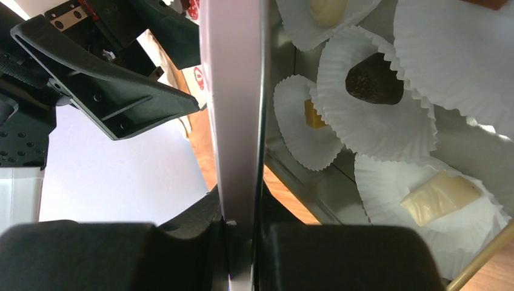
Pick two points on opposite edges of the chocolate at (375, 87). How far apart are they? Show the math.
True span: about 3.1 cm
Opposite edges: (359, 62), (386, 103)
Span in pixels = sqrt((386 - 359)^2 + (103 - 62)^2) = 49 px
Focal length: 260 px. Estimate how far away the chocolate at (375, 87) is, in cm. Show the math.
Distance from the camera = focal length * true span / span in pixels = 260 * 3.1 / 49 = 16.4 cm
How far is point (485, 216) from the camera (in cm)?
14.2
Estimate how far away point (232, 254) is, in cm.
9.0
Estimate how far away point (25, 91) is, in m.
0.257
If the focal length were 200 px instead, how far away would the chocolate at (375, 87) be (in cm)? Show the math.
Distance from the camera = focal length * true span / span in pixels = 200 * 3.1 / 49 = 12.7 cm
